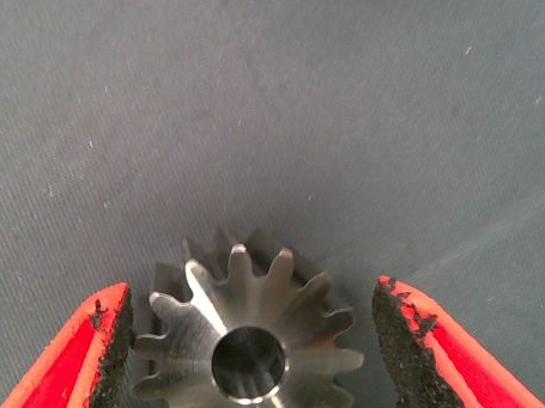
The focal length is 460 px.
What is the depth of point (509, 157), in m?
0.135
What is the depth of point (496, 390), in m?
0.064
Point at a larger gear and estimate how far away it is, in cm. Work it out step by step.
Location: (247, 357)
Edges: (134, 344), (348, 370)
Size in the image = sqrt((348 - 134)**2 + (370 - 344)**2) = 216 px
Real size ~ 4.3 cm
Distance from the camera = focal length * real size / size in the image = 460 * 4.3 / 216 = 9.2 cm
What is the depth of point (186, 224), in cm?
12.8
